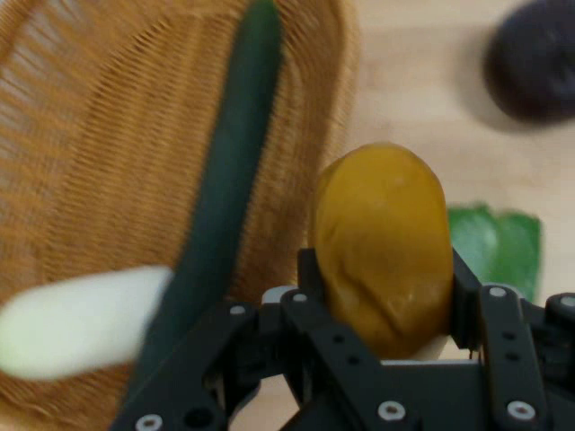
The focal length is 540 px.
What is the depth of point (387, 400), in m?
0.096
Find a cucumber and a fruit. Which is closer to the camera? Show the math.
Cucumber: at (225, 188), depth ~ 32.2 cm
Fruit: at (383, 248), depth ~ 16.0 cm
Compare the depths: 16.0 < 32.2
Answer: fruit
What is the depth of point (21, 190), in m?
0.397
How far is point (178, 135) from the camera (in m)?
0.402
